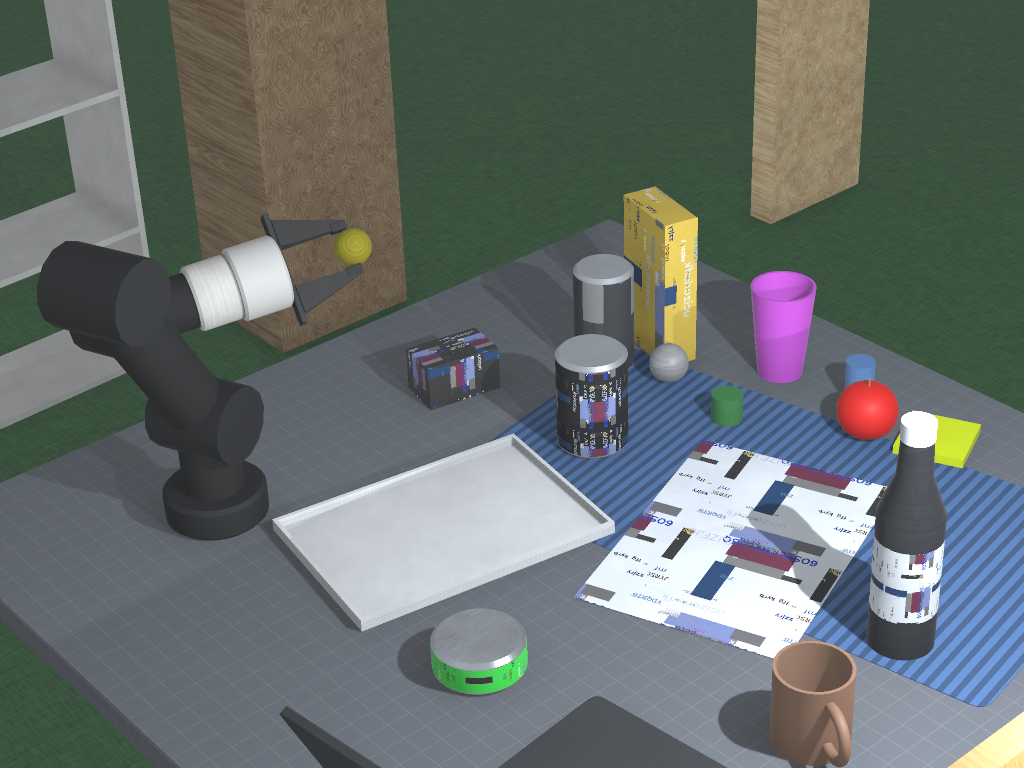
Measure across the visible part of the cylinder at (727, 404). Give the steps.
Real size ~ 4.1 cm
Edges: (727, 386), (727, 425)
Size in pixels = 425 - 386 = 39 px
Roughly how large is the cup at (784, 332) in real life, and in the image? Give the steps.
Real size ~ 12.0 cm
Edges: (784, 271), (784, 382)
Size in pixels = 382 - 271 = 111 px
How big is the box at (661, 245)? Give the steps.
Real size ~ 16.8 cm
Edges: (661, 190), (661, 344)
Size in pixels = 344 - 190 = 154 px
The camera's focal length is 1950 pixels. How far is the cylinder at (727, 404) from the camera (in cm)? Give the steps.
Distance from the camera = focal length * real size / size in pixels = 1950 * 4.1 / 39 = 205.0 cm
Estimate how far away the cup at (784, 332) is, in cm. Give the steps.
Distance from the camera = focal length * real size / size in pixels = 1950 * 12.0 / 111 = 210.8 cm
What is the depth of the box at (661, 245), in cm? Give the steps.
Distance from the camera = focal length * real size / size in pixels = 1950 * 16.8 / 154 = 212.7 cm
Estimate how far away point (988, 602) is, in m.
1.781
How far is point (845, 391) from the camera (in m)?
2.005
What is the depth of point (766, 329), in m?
2.085
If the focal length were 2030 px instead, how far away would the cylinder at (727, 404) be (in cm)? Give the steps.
Distance from the camera = focal length * real size / size in pixels = 2030 * 4.1 / 39 = 213.4 cm
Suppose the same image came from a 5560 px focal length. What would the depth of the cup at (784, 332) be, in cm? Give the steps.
Distance from the camera = focal length * real size / size in pixels = 5560 * 12.0 / 111 = 601.1 cm
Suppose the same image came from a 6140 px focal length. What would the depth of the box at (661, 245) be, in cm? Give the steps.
Distance from the camera = focal length * real size / size in pixels = 6140 * 16.8 / 154 = 669.8 cm
